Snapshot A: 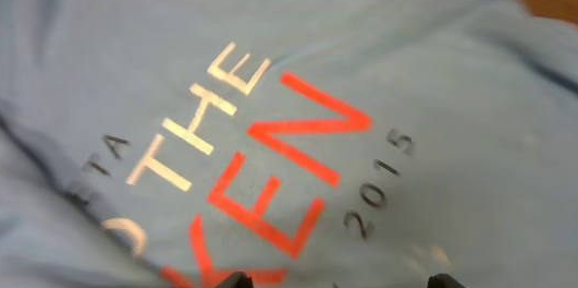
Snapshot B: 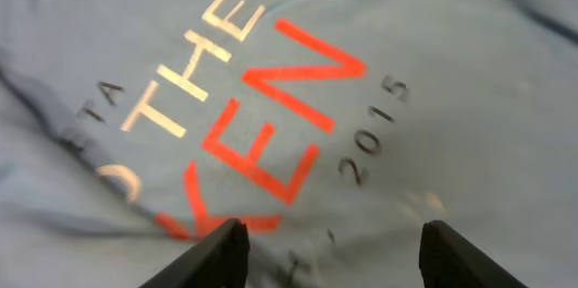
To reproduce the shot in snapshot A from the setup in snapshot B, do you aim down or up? Up.
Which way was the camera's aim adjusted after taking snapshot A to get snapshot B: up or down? Down.
